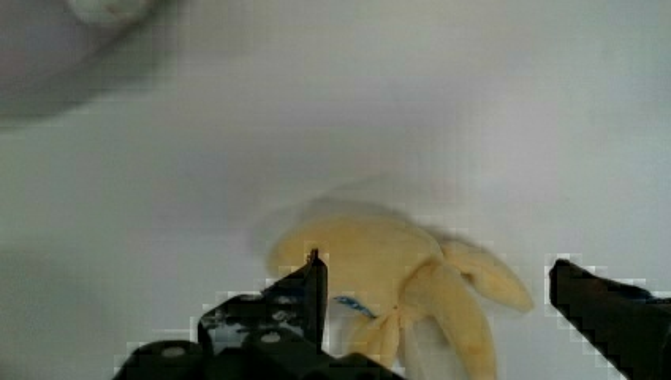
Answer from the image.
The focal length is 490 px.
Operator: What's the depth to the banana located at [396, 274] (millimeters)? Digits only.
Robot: 234
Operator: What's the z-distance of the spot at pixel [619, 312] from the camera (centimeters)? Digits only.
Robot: 13.2
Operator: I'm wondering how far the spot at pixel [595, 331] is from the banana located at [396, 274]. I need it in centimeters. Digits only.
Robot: 10.3
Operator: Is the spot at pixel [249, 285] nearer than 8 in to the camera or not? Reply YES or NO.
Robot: NO
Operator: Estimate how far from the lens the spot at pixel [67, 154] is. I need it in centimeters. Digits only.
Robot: 24.4
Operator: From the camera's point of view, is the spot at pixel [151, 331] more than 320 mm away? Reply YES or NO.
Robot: NO
